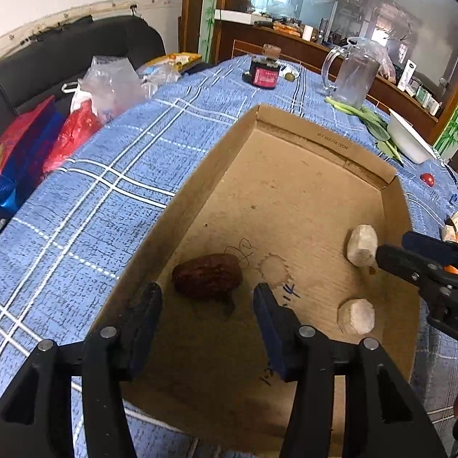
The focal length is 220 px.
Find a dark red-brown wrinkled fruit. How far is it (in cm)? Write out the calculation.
Pixel: (207, 281)
Opposite edges: (172, 279), (241, 275)
Size in pixels = sqrt((241 - 172)^2 + (279 - 275)^2) = 69 px
True size: about 4.5 cm
Distance = focal length * true size / size in pixels = 220 * 4.5 / 69 = 14.3 cm
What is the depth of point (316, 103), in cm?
36.1
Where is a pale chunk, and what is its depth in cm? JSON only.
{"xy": [361, 250], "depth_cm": 15.4}
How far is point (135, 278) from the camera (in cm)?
12.5
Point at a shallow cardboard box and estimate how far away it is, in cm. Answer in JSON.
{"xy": [216, 159], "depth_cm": 18.7}
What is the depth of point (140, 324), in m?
0.081
